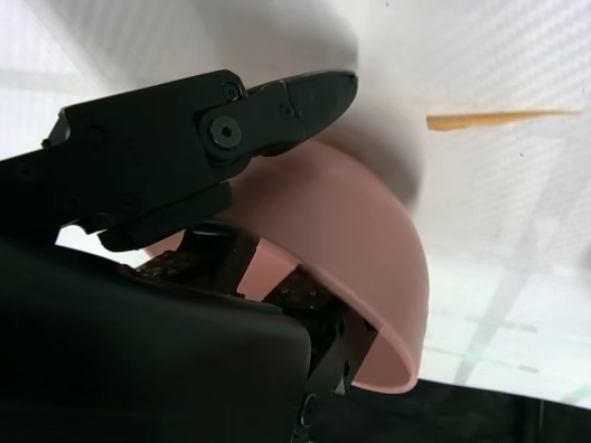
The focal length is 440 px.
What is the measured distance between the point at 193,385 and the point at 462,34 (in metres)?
0.115

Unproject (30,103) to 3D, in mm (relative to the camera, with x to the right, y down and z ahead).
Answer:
(-123, -55, 211)

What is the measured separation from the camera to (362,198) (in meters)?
0.136

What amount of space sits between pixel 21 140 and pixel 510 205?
25.1 cm

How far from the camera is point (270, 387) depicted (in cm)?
8.0

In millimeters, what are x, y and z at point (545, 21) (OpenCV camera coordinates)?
(67, -53, 112)

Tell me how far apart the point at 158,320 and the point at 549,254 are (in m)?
0.207

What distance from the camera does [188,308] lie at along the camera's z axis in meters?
0.068

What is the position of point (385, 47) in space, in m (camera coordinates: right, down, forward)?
(0.028, -0.054, 0.134)

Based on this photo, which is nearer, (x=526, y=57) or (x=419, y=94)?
(x=526, y=57)

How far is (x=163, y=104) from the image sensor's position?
0.266 ft

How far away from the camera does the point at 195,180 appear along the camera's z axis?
0.086m

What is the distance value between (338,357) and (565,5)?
0.108m

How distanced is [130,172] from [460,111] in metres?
0.114

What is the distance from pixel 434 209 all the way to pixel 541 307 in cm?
12.3

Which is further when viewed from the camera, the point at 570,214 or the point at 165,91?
the point at 570,214

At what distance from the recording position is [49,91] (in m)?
0.199

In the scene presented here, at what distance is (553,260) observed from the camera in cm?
21.6

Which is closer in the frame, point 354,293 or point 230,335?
point 230,335

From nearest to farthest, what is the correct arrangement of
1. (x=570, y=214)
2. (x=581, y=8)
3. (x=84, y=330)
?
(x=84, y=330), (x=581, y=8), (x=570, y=214)

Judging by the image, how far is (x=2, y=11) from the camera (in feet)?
0.534

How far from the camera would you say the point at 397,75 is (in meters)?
0.142

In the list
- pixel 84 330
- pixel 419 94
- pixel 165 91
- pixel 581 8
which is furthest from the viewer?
pixel 419 94
